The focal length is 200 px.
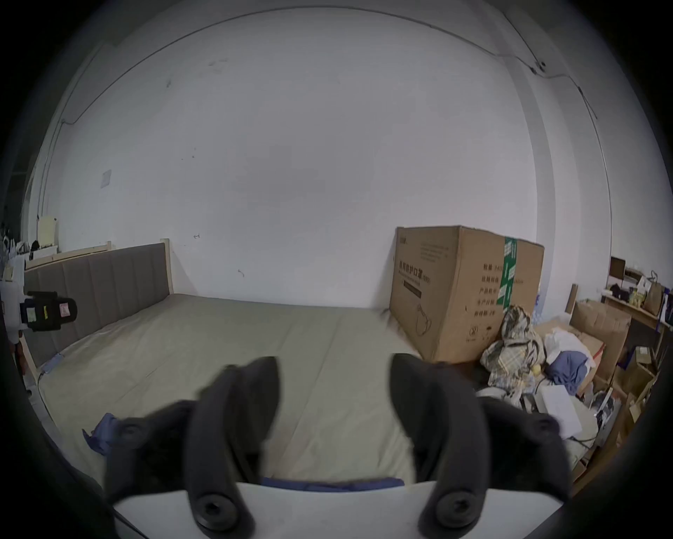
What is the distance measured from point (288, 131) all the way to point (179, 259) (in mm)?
1098

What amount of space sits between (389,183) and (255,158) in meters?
0.811

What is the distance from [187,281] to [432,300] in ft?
4.765

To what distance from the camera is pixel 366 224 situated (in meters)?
1.117

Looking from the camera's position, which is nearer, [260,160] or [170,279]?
[260,160]

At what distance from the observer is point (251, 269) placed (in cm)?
113.2

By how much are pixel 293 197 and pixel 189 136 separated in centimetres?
94.9

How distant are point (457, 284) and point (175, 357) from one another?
0.987 m

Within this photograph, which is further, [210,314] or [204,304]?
[204,304]

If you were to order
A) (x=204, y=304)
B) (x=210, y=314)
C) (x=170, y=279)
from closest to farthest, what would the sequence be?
(x=210, y=314) → (x=204, y=304) → (x=170, y=279)

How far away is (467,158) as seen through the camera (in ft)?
3.412

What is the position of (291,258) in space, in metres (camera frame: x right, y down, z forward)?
(-0.262, -0.070, 1.133)

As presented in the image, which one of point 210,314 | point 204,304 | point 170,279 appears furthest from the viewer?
point 170,279

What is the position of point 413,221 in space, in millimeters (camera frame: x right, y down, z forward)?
(465, -295, 1123)

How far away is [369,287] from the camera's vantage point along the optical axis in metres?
1.189

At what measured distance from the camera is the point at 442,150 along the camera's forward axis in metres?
1.031

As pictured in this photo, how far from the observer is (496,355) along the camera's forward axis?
54.0 centimetres

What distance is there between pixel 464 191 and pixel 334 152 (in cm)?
88.3

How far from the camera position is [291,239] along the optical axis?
111.3 cm

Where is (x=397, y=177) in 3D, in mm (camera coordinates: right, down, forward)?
(361, -549, 1067)

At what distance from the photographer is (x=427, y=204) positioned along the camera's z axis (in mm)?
1104

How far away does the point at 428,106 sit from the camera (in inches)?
37.83
